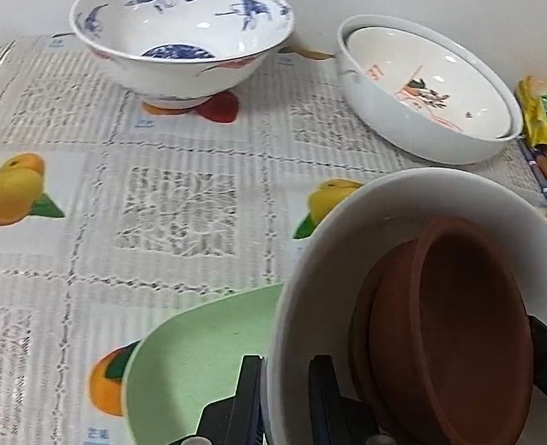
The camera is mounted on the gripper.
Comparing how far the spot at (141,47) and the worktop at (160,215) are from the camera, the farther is the spot at (141,47).
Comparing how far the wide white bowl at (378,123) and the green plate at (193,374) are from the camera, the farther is the wide white bowl.
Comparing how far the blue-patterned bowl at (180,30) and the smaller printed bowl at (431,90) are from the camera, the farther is the smaller printed bowl.
